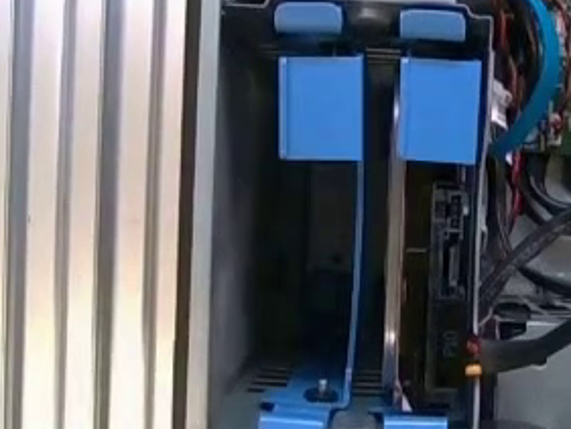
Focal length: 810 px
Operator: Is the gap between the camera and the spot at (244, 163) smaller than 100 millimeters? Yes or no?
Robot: No.
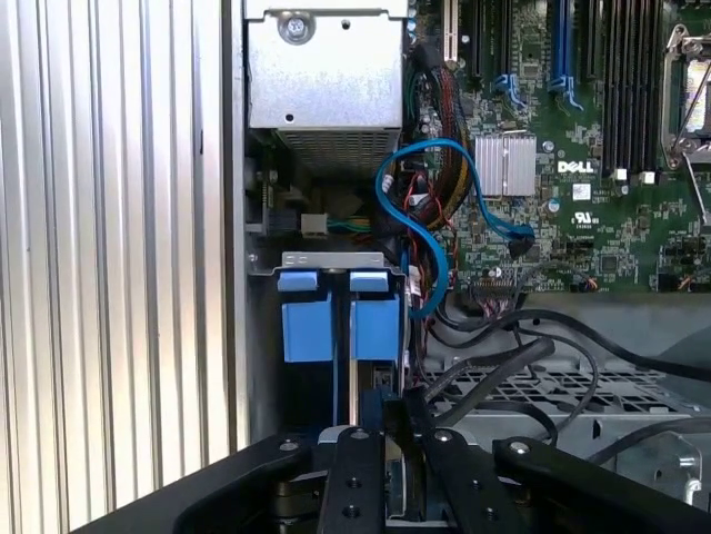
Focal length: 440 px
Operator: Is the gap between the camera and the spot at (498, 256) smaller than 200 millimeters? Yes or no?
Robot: No.
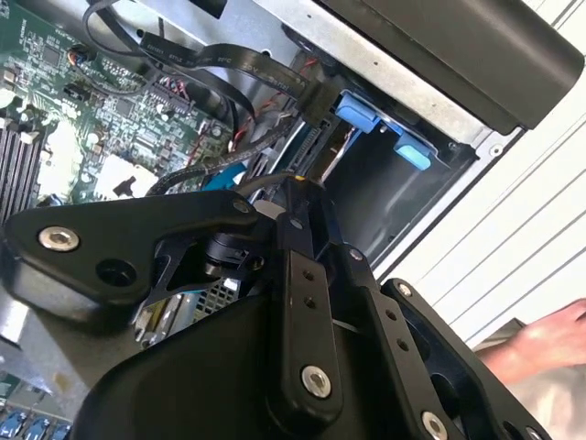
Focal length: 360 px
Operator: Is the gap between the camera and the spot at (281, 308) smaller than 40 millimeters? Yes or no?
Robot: No.
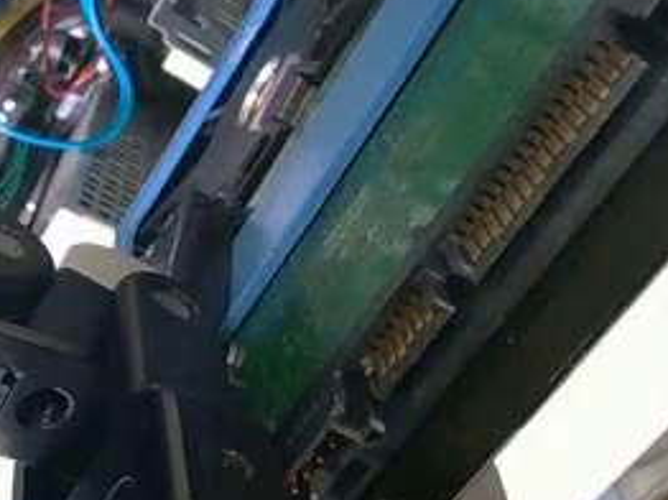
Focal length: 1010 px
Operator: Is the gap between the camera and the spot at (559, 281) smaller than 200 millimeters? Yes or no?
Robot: Yes.
